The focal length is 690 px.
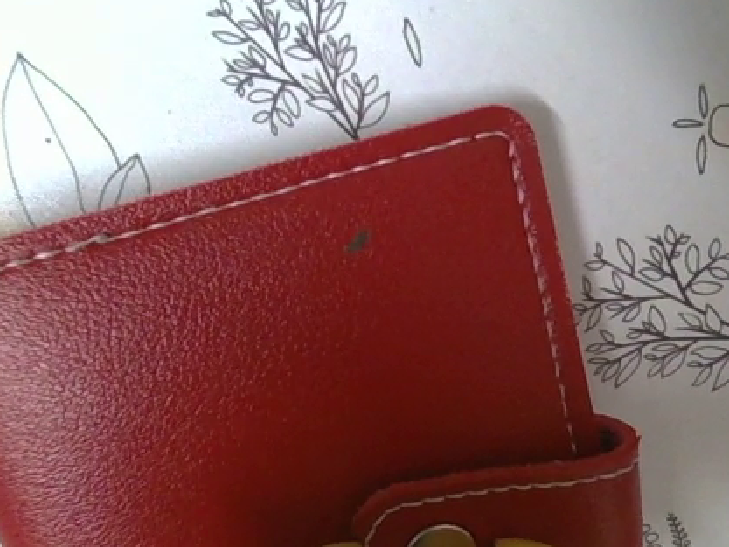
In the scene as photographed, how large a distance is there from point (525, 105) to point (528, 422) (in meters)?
0.04

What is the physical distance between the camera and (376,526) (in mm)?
83

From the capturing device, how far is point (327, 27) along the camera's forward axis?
0.09 m

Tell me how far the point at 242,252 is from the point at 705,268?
0.209 ft

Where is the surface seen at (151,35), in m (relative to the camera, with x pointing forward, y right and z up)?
(0.088, -0.026, 0.029)

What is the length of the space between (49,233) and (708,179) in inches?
3.35

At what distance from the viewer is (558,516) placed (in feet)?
0.27

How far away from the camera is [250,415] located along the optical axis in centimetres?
8.7

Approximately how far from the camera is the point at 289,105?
0.293ft

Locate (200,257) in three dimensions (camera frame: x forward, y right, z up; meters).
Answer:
(0.084, -0.020, 0.002)

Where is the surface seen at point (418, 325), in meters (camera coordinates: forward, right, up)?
(0.086, 0.007, -0.007)

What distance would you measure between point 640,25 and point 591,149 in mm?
17

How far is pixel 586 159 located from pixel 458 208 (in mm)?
20

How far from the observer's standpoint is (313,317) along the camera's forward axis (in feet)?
0.28

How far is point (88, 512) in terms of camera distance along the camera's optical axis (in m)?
0.09

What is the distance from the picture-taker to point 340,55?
0.289 feet

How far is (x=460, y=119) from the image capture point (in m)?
0.09
